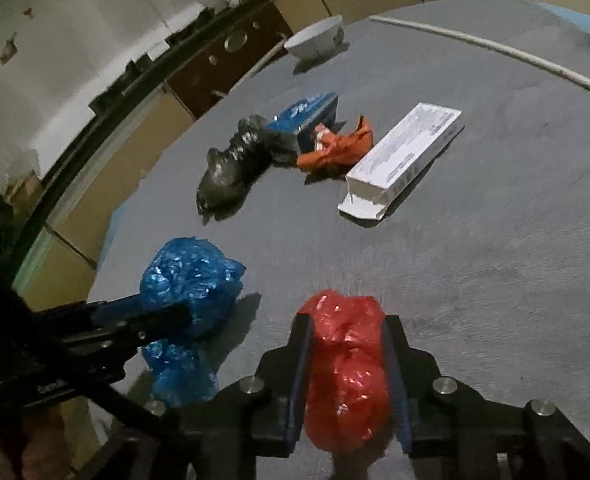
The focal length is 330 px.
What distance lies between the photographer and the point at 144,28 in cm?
111.1

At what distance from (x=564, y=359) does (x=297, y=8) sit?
146.3 centimetres

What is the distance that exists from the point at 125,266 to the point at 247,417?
1.439 ft

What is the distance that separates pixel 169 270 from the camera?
0.677ft

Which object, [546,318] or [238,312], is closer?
[546,318]

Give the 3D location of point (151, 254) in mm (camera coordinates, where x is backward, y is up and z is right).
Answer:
(-404, -19, -190)

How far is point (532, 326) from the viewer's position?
12.4 centimetres

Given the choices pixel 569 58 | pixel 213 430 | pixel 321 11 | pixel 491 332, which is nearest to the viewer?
pixel 213 430

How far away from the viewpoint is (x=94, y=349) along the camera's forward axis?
12.8cm

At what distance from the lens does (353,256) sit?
218 mm

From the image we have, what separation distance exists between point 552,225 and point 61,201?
71.0 centimetres

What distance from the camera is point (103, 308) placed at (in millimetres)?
203

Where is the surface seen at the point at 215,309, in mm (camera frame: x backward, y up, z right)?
(-212, -46, -54)

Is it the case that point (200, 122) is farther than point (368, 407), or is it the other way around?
point (200, 122)

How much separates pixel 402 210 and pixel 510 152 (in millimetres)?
92

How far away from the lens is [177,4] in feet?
3.97

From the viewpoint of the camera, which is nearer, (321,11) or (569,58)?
(569,58)

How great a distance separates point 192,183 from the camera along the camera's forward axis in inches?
18.20

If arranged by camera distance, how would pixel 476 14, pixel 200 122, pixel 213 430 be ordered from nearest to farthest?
pixel 213 430 → pixel 476 14 → pixel 200 122

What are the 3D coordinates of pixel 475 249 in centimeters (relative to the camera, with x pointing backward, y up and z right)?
(-16.8, -0.6, 10.3)

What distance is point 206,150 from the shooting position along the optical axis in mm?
523

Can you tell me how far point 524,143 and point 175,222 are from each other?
399 mm

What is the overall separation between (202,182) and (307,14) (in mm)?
1255
